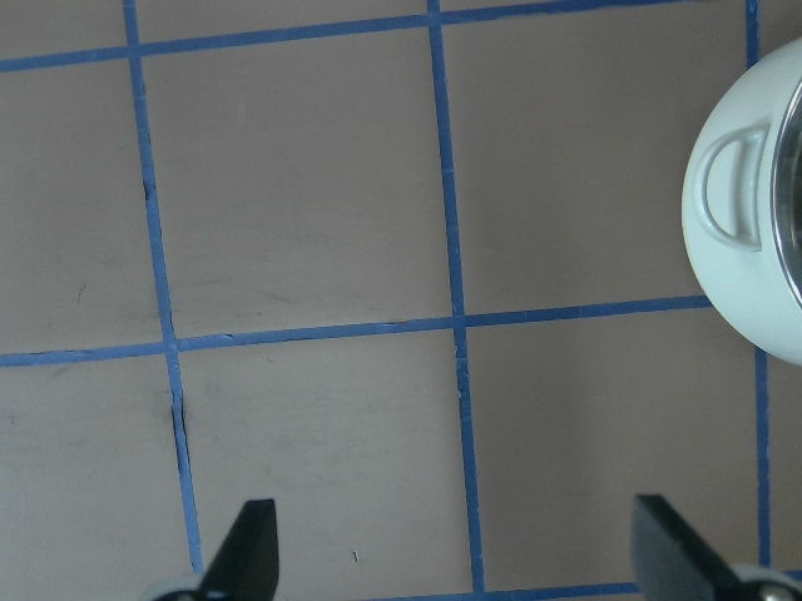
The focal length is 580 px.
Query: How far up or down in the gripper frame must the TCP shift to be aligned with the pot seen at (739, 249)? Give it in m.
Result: Up 0.069 m.
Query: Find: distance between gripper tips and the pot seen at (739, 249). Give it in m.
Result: 0.275 m.
